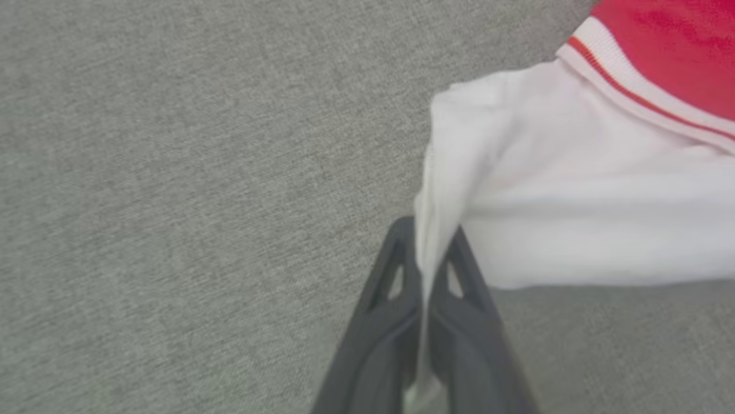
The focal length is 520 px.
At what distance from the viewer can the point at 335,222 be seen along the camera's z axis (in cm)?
16.6

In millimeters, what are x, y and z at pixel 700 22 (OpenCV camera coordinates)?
(108, -60, 152)

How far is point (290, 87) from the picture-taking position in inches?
7.11

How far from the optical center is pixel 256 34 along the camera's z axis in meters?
0.189

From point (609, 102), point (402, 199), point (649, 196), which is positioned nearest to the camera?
point (649, 196)

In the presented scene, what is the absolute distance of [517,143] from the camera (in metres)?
0.126

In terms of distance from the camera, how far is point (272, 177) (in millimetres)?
172

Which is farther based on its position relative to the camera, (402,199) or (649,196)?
(402,199)

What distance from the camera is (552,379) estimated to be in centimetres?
14.9

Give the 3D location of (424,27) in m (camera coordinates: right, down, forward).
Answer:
(0.020, -0.064, 0.183)

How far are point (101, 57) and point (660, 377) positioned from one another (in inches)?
8.48

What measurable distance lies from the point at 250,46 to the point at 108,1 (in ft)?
0.194

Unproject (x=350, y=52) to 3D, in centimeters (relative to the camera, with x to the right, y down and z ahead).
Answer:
(-0.6, -5.4, 18.2)

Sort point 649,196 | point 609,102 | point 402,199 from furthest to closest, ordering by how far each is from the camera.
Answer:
point 402,199
point 609,102
point 649,196

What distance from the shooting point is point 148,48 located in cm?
19.2

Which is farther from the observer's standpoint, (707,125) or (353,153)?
(353,153)

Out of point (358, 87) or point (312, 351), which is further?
point (358, 87)

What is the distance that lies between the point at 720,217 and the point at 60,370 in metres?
0.186

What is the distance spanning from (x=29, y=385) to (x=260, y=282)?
0.072 m

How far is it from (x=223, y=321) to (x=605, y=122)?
0.413 feet

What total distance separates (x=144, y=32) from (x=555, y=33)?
0.148 metres

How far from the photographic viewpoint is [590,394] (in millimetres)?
147

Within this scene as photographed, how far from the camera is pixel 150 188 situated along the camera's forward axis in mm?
175
